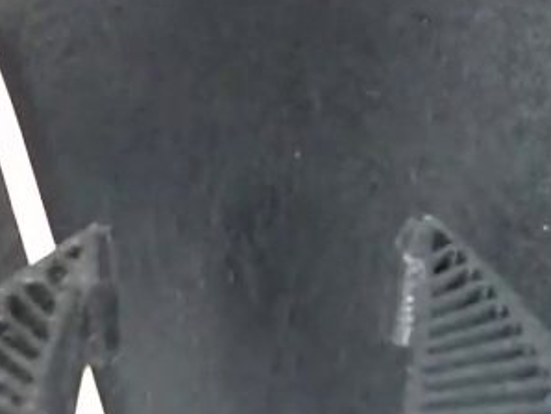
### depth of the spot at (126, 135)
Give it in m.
Roughly 0.170 m.

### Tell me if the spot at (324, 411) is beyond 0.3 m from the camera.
No.

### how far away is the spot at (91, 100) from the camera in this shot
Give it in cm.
Roughly 17.0 cm.

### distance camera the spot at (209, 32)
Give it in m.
Roughly 0.175 m.

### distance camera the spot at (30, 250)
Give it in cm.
Roughly 16.4 cm.

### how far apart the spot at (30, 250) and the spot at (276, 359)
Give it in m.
Roughly 0.053 m.

